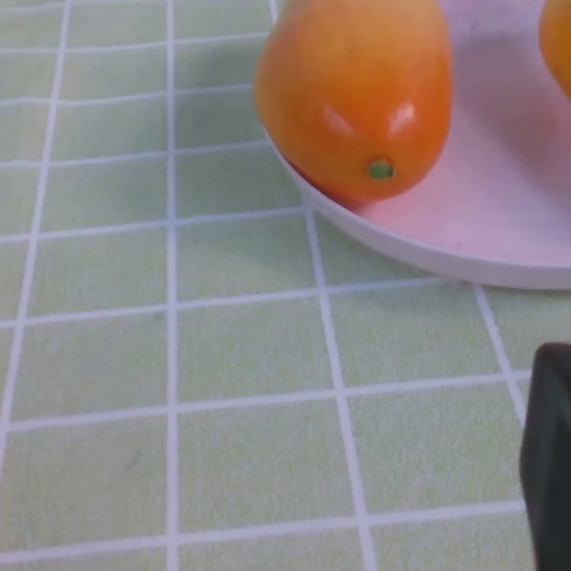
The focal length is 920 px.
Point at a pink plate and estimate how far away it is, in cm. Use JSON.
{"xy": [500, 206], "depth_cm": 31.2}
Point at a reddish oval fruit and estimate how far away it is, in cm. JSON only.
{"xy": [355, 70], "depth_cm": 28.2}
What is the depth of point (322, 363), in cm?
27.2
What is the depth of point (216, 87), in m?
0.38
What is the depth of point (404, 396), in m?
0.26
